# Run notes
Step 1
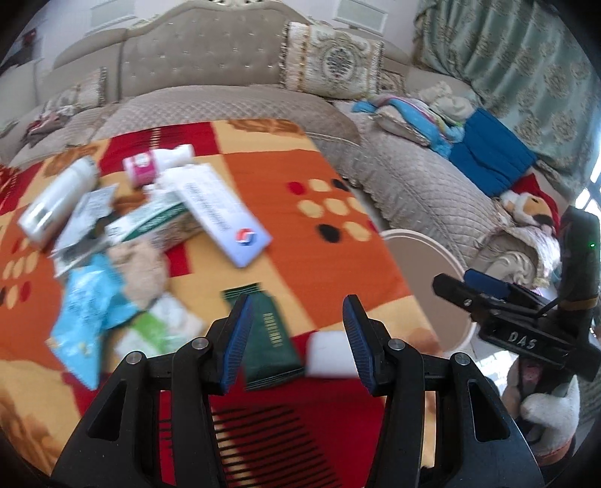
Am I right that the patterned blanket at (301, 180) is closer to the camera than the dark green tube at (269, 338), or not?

No.

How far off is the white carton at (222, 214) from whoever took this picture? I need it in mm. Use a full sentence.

The camera is separated from the white carton at (222, 214) by 217mm.

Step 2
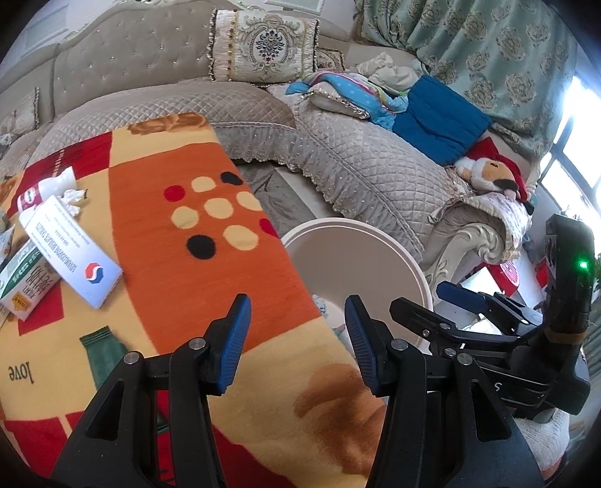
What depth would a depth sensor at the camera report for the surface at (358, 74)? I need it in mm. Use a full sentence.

In this image, the depth of the surface at (358, 74) is roughly 1012mm.

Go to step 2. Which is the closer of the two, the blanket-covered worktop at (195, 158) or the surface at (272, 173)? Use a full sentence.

Comparing the blanket-covered worktop at (195, 158) and the surface at (272, 173), the smaller distance from the camera belongs to the blanket-covered worktop at (195, 158).

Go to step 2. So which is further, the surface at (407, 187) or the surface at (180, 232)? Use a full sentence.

Checking the surface at (407, 187) against the surface at (180, 232), the farther from the camera turns out to be the surface at (407, 187).

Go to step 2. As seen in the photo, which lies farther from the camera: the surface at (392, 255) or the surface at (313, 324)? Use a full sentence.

From the camera's viewpoint, the farther of the surface at (392, 255) and the surface at (313, 324) is the surface at (392, 255).

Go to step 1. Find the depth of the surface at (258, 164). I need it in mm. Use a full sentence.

Measured from the camera, the surface at (258, 164) is 365mm away.

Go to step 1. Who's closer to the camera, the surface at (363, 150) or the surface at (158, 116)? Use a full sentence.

Measured from the camera, the closer of the surface at (363, 150) and the surface at (158, 116) is the surface at (158, 116).

